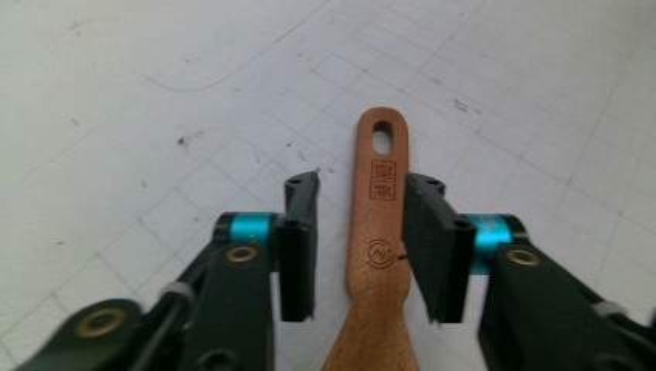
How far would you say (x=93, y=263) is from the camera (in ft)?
0.44

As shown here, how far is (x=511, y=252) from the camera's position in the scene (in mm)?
70

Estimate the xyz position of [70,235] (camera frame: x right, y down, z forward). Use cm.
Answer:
(-10.8, 2.1, 14.0)

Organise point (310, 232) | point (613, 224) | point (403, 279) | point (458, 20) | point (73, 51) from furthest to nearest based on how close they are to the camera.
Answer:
point (458, 20) → point (73, 51) → point (613, 224) → point (403, 279) → point (310, 232)

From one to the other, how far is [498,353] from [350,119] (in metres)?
0.13

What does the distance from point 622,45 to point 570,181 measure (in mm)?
124

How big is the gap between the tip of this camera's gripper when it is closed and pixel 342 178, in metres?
0.05

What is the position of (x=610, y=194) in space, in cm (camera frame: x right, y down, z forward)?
(13.5, 0.4, 15.9)

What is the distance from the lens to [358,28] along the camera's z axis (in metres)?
0.21

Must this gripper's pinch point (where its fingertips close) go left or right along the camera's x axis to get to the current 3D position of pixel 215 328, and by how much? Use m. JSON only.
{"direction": "left", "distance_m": 0.027}

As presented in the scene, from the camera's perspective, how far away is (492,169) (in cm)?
16.3

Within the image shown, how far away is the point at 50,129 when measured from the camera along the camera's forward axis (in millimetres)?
166

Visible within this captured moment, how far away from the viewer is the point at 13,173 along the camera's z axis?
0.503 feet

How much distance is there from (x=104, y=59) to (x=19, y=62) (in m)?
0.04

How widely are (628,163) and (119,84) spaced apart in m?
0.27

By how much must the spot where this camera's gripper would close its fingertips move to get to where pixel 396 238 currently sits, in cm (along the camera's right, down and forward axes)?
(1.8, 1.4, 2.1)

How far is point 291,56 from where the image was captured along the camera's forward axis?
0.20 metres

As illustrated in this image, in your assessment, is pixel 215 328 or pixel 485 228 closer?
pixel 215 328

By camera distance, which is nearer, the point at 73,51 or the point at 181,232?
the point at 181,232

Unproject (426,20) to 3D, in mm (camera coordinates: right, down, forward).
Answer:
(64, -108, 218)

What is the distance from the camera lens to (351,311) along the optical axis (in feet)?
0.40

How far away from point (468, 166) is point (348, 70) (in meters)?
0.09

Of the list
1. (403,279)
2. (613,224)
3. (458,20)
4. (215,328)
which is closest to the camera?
(215,328)

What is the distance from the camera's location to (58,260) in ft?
0.44

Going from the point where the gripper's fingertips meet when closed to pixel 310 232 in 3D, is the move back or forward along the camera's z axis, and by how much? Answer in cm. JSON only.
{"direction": "back", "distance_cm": 3.8}

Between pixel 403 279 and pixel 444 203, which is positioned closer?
pixel 444 203

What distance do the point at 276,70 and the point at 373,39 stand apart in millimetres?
65
